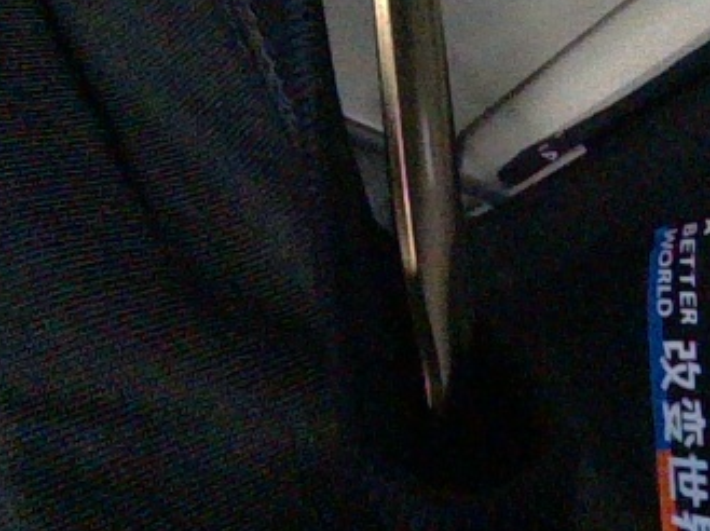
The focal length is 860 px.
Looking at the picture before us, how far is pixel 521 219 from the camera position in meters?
0.65

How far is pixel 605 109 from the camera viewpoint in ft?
1.84

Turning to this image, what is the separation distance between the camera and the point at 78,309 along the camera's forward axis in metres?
0.10

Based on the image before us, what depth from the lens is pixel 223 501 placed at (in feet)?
0.32

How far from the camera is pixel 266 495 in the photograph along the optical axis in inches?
3.83

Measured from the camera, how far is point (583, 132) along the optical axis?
1.896 feet

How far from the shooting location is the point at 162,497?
9.7 centimetres

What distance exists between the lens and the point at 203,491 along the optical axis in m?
0.10

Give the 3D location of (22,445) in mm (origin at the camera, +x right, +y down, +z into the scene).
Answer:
(-37, 20, 98)

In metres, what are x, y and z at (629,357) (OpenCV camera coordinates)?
(0.192, 0.064, 0.590)

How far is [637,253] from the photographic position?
600 millimetres

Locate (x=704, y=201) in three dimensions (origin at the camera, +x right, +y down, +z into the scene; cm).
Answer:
(23.2, -4.2, 55.3)
